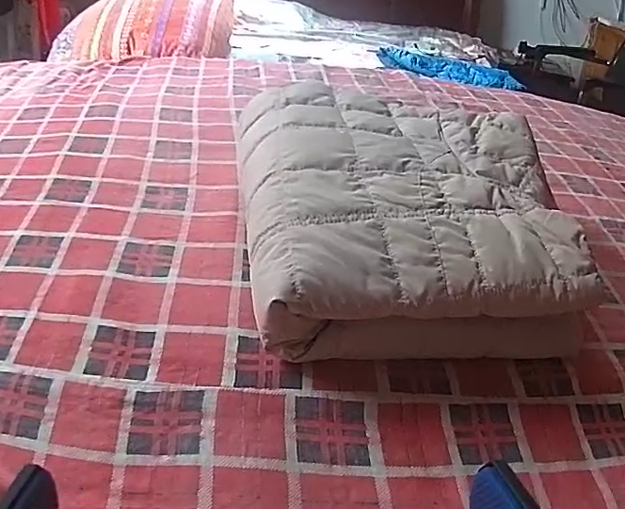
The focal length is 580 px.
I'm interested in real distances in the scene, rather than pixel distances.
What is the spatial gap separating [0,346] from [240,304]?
6.65 inches

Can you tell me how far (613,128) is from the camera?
0.876m

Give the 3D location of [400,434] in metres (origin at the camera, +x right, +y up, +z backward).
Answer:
(0.053, -0.104, -0.326)

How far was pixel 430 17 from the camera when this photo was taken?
9.105 feet

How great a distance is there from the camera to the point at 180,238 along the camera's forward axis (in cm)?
46.1

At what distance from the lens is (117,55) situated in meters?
1.450

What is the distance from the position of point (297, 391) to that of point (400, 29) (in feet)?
8.504

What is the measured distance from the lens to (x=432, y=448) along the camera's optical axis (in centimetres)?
32.0

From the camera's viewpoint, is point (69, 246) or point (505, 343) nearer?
point (505, 343)

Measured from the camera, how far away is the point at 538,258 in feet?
1.116

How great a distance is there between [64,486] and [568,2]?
11.022 feet

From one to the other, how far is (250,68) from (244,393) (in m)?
0.641

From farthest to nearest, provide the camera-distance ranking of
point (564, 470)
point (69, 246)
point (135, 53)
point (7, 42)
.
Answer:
point (7, 42), point (135, 53), point (69, 246), point (564, 470)

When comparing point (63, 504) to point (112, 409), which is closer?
point (63, 504)

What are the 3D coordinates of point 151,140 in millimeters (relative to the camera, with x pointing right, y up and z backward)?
(-174, 127, -610)

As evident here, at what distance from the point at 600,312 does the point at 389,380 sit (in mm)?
215

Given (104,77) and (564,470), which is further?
(104,77)

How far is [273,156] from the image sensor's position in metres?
0.423

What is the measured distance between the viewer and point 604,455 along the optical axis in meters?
0.325

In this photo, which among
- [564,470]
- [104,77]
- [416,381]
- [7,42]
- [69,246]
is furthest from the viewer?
[7,42]

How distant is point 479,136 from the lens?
0.473 m

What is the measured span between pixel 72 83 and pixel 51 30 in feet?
5.537

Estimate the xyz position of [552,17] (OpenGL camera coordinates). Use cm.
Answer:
(135.7, 133.8, -285.8)
